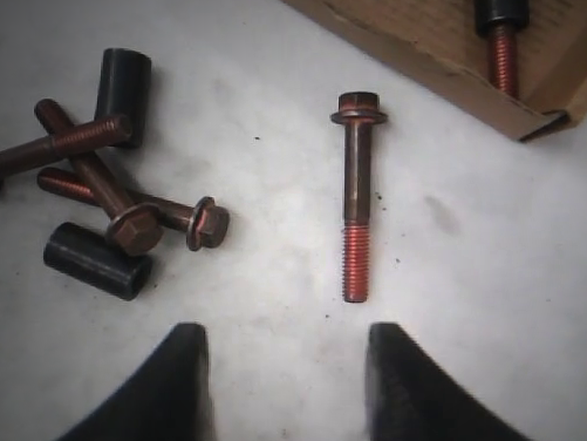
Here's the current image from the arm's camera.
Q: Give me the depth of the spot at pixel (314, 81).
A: 21.7 cm.
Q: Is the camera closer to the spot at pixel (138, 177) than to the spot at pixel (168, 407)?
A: Nope.
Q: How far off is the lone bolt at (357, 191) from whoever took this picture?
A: 20.3 cm.
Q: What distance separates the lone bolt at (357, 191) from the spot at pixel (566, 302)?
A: 8.2 cm.
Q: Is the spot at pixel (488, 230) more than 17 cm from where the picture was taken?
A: Yep.
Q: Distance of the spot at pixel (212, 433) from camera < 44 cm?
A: Yep.
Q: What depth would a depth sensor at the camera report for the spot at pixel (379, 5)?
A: 21.6 cm.
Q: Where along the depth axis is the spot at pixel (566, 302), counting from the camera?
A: 20.4 cm.
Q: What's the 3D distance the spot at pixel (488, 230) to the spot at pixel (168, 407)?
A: 15.3 cm.
